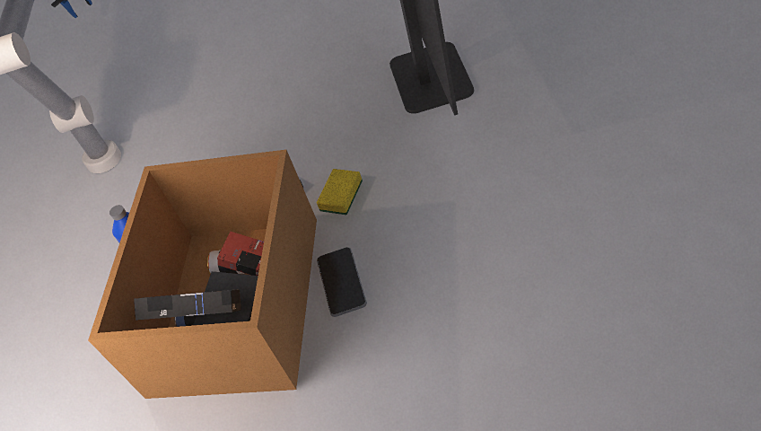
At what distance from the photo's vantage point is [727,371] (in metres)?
1.240

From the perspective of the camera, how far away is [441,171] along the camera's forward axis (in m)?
1.650

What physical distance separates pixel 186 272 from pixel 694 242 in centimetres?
102.2

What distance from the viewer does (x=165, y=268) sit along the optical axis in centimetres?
154.3

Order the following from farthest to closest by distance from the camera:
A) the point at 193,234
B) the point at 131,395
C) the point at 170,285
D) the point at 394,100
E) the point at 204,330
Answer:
the point at 394,100 → the point at 193,234 → the point at 170,285 → the point at 131,395 → the point at 204,330

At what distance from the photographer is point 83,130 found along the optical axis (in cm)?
180.0

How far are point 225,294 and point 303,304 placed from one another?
0.663 feet

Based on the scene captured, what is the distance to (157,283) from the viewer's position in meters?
1.503

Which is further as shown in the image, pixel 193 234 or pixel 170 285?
pixel 193 234

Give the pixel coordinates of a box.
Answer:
(188,304)

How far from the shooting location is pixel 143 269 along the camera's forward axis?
1.453 meters

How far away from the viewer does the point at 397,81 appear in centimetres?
185.8

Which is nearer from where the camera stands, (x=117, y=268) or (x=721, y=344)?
(x=721, y=344)

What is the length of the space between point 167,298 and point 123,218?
11.25 inches

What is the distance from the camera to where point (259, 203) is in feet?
5.186

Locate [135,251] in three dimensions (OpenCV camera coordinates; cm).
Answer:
(-46.4, 6.9, 143.0)

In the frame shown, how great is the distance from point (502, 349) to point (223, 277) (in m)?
0.527

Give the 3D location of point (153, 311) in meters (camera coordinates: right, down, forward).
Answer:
(-0.403, 0.170, 1.347)

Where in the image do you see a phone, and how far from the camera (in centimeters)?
(341,282), 150.7 centimeters
